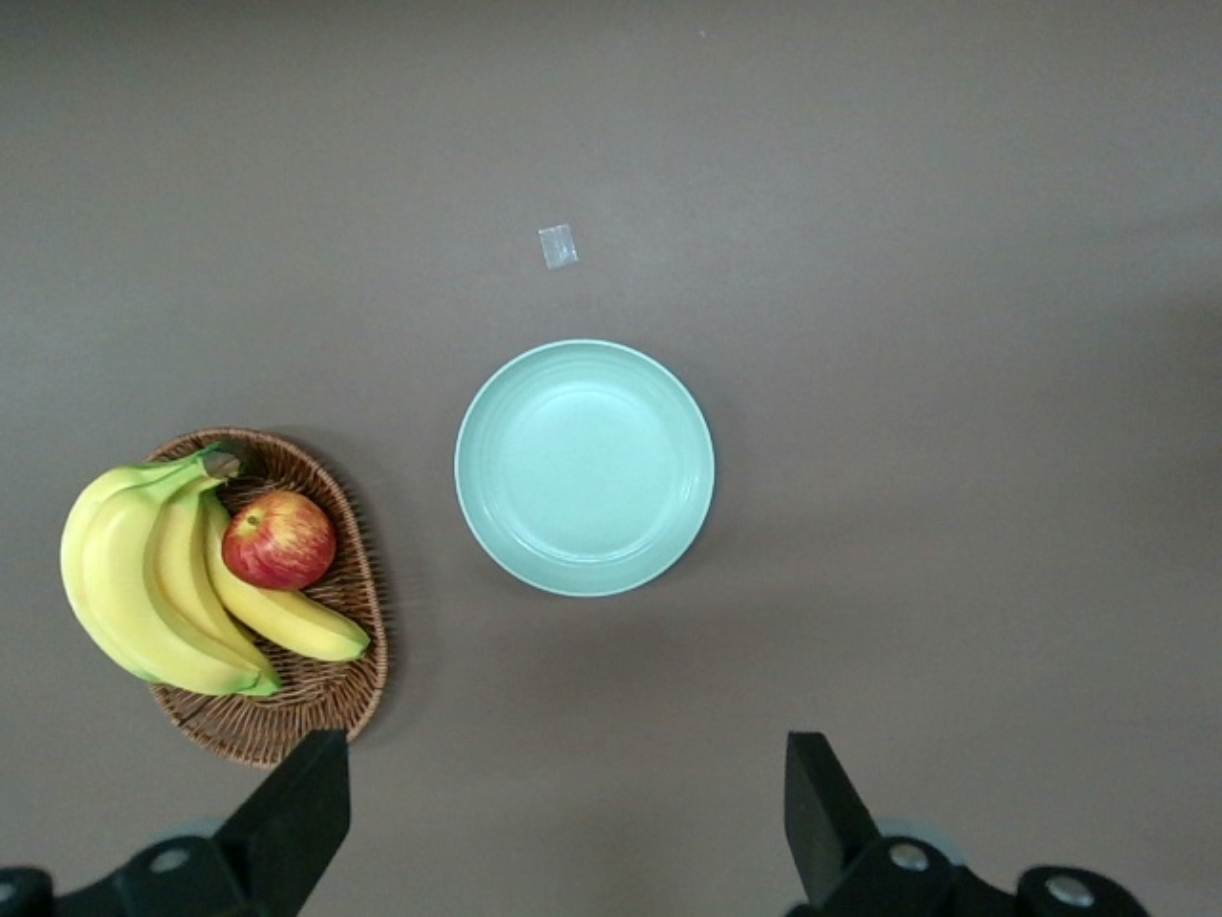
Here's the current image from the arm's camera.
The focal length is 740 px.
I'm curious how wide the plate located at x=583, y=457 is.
Roughly 0.20 metres
